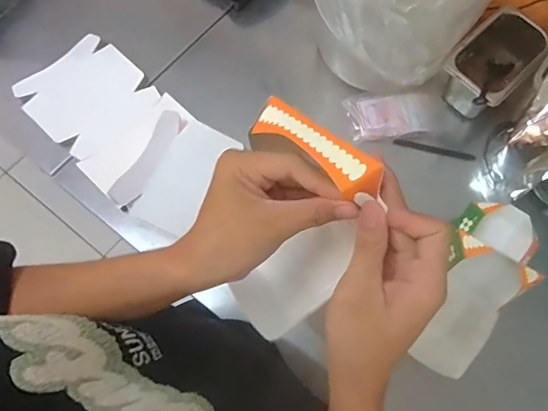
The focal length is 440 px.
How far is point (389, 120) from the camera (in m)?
0.731
